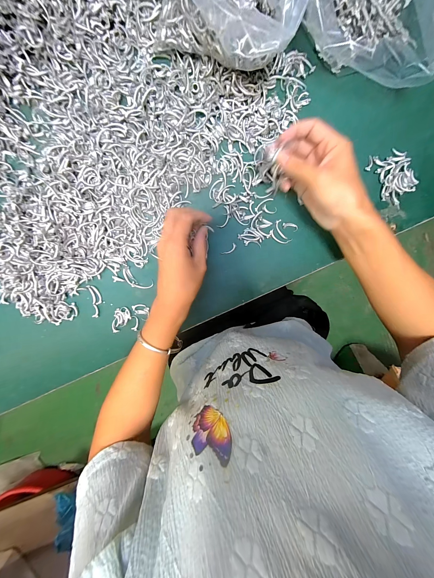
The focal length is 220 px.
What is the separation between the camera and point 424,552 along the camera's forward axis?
11.6cm

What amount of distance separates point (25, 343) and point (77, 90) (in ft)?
1.226

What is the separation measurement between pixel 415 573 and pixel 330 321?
3.567 feet

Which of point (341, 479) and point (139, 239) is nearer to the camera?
point (341, 479)

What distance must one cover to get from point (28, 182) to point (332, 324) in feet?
3.935

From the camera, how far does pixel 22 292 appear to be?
0.317 metres

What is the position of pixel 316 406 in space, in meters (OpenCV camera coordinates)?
(0.085, 0.101, 0.181)

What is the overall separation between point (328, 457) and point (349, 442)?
20 mm

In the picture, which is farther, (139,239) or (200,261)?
(139,239)

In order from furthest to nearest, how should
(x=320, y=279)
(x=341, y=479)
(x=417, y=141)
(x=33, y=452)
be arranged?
(x=33, y=452), (x=320, y=279), (x=417, y=141), (x=341, y=479)

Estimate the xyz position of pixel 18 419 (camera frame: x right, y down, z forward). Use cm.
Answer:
(-108.5, 71.8, 117.5)

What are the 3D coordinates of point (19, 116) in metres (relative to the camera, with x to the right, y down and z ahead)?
(-0.269, -0.234, 0.300)

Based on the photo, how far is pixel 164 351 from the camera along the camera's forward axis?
274 millimetres

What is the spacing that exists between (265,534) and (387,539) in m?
0.073

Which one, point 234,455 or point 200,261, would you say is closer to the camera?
point 234,455

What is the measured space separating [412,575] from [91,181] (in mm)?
455

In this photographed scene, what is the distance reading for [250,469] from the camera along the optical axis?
167 millimetres

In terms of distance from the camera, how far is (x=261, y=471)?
0.544 feet

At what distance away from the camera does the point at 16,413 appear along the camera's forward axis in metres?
1.171

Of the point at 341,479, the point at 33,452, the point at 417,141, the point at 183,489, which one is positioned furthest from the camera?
the point at 33,452

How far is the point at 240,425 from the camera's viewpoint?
0.190m

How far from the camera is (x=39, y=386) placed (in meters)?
0.351

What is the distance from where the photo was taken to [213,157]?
0.299 meters
